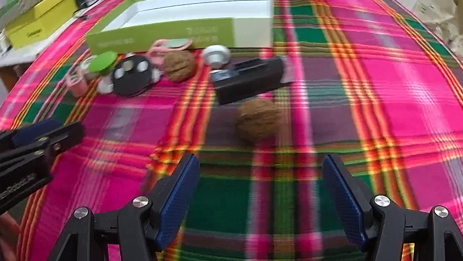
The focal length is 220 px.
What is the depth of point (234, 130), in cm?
15.4
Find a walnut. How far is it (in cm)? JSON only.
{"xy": [257, 116], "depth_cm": 13.6}
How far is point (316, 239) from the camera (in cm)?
9.9
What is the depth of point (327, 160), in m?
0.107
